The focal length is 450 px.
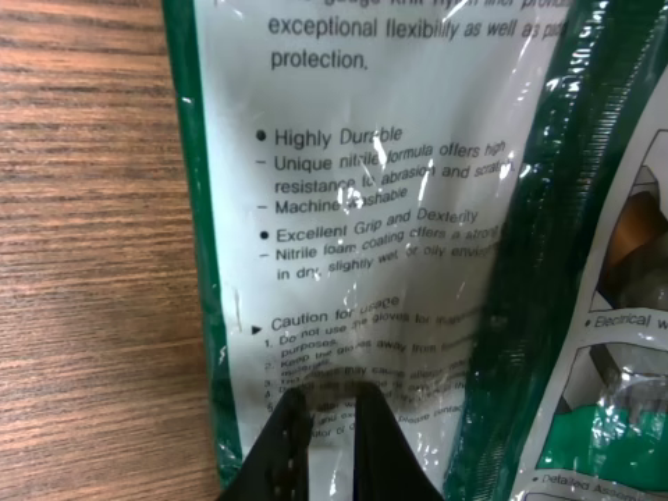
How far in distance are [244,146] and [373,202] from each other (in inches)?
0.89

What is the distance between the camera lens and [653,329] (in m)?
0.098

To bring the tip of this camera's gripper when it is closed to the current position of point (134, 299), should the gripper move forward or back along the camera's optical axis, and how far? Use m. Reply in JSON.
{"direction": "back", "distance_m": 0.018}

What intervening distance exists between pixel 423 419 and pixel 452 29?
3.08 inches

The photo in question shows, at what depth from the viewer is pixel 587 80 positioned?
0.076 metres

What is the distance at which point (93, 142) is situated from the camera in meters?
0.065

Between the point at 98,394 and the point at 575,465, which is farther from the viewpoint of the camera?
the point at 575,465

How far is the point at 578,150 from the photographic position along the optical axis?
8.1cm

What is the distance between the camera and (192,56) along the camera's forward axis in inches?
2.42

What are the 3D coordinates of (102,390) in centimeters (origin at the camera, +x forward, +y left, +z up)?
(8.3, 4.3, -2.6)

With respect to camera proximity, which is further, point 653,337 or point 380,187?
point 653,337

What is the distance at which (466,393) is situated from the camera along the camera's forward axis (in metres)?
0.101

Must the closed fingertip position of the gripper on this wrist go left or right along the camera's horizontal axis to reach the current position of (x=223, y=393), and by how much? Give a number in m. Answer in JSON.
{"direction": "left", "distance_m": 0.020}

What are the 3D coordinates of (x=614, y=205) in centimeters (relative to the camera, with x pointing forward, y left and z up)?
(8.6, -5.4, 0.9)

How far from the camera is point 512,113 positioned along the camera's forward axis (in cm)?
7.5

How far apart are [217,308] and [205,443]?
0.125 feet

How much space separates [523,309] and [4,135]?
0.095m

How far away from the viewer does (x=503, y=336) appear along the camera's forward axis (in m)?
0.096

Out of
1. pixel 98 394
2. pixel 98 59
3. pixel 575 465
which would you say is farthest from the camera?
pixel 575 465

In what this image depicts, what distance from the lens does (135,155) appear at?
67mm

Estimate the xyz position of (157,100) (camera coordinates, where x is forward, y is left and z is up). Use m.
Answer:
(0.065, 0.025, 0.022)

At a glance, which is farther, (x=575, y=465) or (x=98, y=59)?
(x=575, y=465)

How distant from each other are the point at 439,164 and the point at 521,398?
0.063 m

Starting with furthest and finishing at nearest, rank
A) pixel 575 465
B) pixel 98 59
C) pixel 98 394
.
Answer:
pixel 575 465, pixel 98 394, pixel 98 59

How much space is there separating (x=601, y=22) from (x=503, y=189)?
29mm

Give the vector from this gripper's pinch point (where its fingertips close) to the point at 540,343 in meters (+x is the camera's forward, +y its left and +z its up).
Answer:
(0.004, -0.047, 0.014)

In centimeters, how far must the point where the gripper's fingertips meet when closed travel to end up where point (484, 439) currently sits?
4.2
